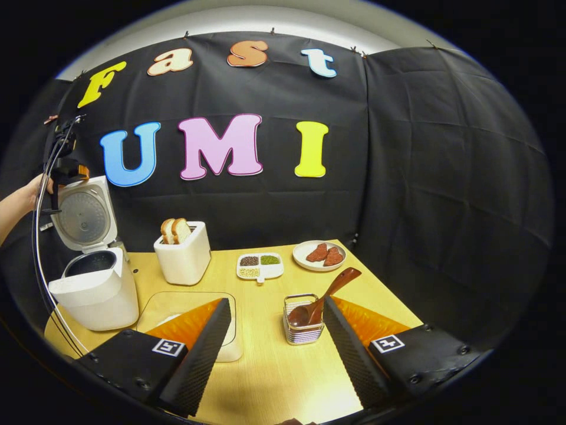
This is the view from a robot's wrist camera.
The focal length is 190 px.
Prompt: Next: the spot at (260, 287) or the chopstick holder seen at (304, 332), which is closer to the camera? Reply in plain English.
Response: The closer one is the chopstick holder seen at (304, 332).

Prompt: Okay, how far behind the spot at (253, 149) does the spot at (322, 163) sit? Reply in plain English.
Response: Just about 12.0 cm.

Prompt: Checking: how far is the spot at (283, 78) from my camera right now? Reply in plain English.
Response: 72.0 cm from the camera.

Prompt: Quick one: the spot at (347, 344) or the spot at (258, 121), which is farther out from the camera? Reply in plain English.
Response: The spot at (258, 121) sits farther back.

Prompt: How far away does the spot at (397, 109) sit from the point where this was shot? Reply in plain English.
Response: The camera is 77.5 cm from the spot at (397, 109).

